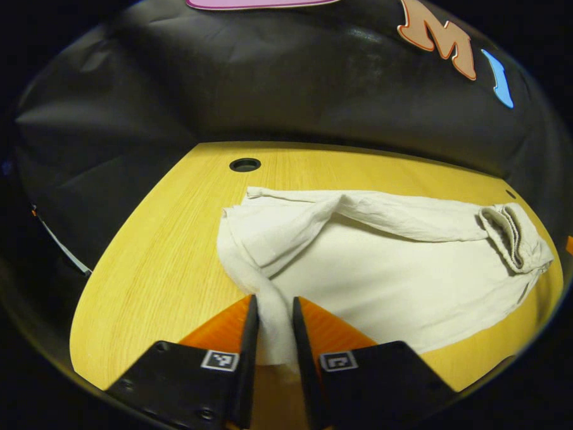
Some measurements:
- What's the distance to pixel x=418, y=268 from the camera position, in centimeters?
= 16.3
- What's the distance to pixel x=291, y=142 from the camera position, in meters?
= 0.438
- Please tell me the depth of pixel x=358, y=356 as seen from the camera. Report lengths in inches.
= 2.4
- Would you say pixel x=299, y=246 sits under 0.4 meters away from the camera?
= yep
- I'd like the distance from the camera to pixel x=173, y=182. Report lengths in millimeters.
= 290
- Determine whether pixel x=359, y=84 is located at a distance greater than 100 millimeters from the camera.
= yep
